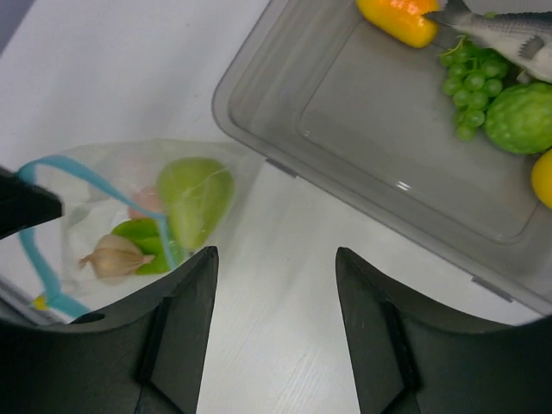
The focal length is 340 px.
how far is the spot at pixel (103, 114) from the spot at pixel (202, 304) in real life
44.2 centimetres
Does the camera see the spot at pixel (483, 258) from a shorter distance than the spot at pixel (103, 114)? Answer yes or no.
yes
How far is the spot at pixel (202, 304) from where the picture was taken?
11.9 centimetres
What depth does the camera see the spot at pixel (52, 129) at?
47.3 centimetres
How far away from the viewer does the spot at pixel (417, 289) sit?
37.7 centimetres
